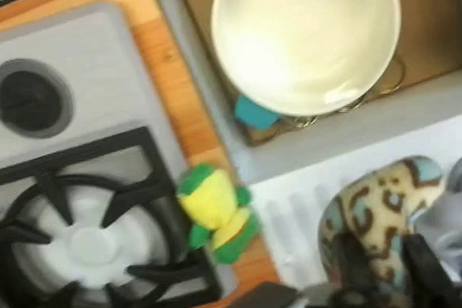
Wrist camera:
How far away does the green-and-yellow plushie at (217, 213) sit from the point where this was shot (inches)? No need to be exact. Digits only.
15
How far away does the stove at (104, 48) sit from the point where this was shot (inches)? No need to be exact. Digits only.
13
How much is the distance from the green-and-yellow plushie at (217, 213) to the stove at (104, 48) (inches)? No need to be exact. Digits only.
5
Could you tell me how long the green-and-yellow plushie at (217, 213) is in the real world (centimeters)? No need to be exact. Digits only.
7
